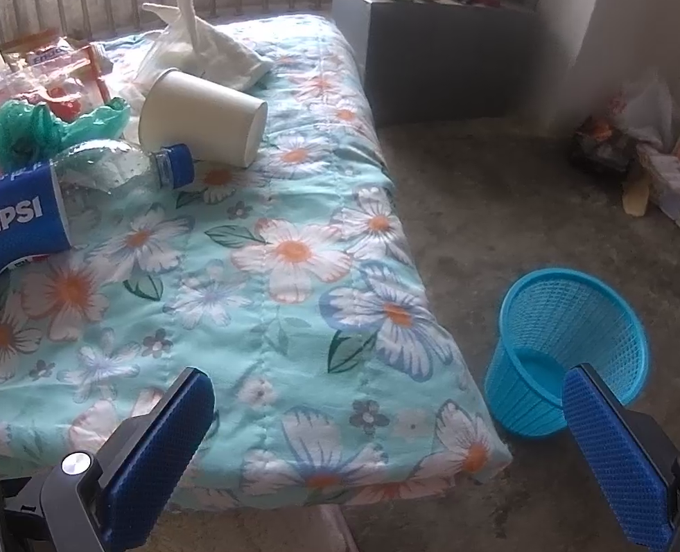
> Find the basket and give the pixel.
(570, 351)
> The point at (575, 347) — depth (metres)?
about 0.68 meters
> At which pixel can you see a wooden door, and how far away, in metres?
This photo doesn't show any wooden door.
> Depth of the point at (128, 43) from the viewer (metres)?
about 0.49 meters
